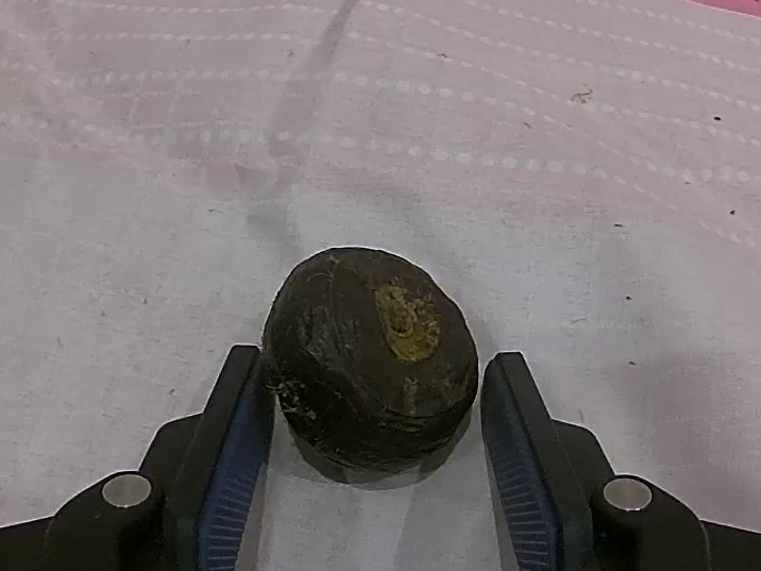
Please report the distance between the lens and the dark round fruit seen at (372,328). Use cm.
~10.4 centimeters
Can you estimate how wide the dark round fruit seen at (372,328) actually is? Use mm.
~36 millimeters
